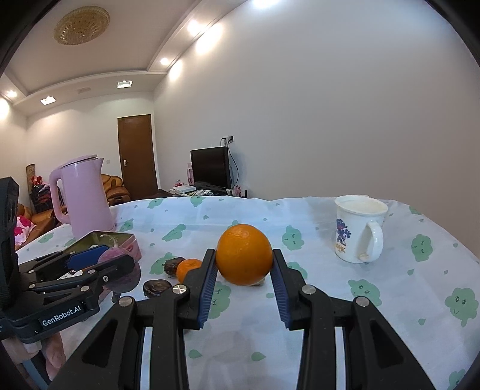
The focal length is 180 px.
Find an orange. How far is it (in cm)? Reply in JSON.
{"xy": [244, 256], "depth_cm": 9.9}
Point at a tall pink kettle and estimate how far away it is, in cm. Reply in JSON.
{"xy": [84, 194], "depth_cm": 34.0}
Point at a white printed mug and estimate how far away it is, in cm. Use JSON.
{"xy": [360, 214], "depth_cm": 23.0}
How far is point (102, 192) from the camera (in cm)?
40.0
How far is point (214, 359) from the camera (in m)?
0.13
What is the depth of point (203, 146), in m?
2.32
